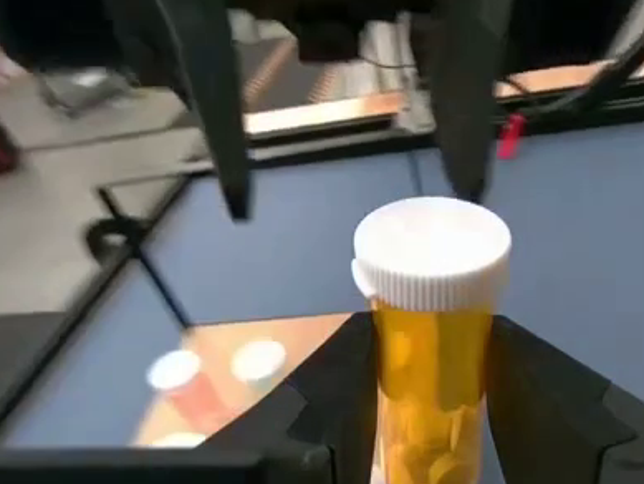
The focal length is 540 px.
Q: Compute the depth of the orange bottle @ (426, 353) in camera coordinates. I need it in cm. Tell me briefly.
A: About 8.8cm.
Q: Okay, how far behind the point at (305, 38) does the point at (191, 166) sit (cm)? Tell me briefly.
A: Just about 58.7cm.
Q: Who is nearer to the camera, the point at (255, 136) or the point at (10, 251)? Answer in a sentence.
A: The point at (255, 136) is closer to the camera.
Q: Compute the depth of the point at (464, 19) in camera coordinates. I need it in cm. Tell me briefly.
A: Approximately 12.0cm.
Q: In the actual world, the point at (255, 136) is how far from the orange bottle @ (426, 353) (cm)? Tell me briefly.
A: Close to 70.3cm.
